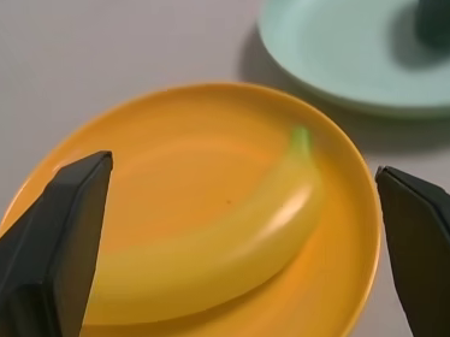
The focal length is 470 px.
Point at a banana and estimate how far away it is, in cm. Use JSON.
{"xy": [185, 275], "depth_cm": 21.0}
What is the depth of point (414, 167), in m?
0.235
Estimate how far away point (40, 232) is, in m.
0.085
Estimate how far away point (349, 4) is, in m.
0.325
